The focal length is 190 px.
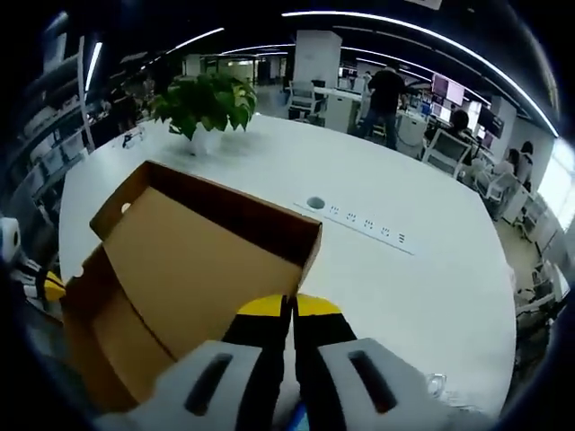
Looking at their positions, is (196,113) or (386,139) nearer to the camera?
(196,113)

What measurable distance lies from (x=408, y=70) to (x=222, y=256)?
6667mm

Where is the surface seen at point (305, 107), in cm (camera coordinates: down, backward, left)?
(-180.3, -288.4, -28.3)

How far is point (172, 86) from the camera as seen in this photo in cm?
40.1

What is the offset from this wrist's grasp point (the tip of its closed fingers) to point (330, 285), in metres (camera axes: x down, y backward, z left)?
(0.062, -0.156, -0.056)

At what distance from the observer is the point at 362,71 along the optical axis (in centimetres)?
425.8

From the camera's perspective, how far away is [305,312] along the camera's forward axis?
86mm

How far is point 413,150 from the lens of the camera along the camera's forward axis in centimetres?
226.6

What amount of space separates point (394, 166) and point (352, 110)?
95.27 inches

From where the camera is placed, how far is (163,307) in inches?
5.36

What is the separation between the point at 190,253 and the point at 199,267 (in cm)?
2.0

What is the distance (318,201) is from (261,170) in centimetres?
20.0

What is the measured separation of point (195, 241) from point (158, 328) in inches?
4.04

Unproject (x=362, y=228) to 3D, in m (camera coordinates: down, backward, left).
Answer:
(0.035, -0.382, -0.158)

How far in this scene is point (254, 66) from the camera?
475.1 cm

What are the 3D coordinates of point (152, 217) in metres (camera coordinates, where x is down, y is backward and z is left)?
(0.008, -0.213, 0.189)

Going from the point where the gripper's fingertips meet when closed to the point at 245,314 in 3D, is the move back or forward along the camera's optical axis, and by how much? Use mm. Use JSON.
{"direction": "back", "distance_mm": 45}

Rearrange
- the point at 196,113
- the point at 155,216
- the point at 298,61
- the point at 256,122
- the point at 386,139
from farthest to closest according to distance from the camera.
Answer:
the point at 298,61, the point at 386,139, the point at 256,122, the point at 196,113, the point at 155,216

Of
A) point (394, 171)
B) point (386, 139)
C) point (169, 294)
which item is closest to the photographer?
point (169, 294)

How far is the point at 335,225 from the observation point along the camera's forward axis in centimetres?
38.4

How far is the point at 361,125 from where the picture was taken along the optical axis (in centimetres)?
238.1

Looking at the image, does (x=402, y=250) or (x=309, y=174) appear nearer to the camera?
(x=402, y=250)

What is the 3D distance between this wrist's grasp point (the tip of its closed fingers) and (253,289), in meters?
0.047

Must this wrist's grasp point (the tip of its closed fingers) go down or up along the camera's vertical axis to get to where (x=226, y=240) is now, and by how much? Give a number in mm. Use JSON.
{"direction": "up", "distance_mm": 27}

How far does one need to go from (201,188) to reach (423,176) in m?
0.763

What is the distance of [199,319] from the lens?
0.131 meters

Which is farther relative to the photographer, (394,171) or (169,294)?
(394,171)
